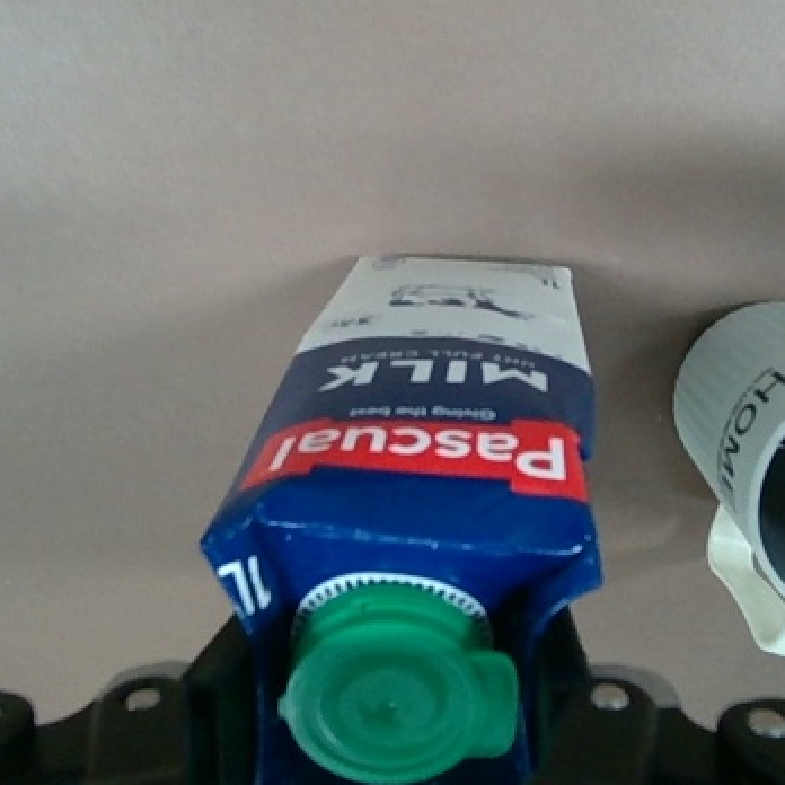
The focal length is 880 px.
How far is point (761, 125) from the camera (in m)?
0.316
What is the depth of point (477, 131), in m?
0.314
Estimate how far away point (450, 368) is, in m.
0.183
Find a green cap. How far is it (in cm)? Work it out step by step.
Position in the image: (400, 684)
Opposite edges: (287, 685), (517, 685)
Size in the image = 517 - 287 = 230 px
True size ~ 3.4 cm
Depth = focal length * true size / size in the image = 880 * 3.4 / 230 = 13.0 cm
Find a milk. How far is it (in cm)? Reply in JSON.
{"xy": [409, 544], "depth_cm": 13.1}
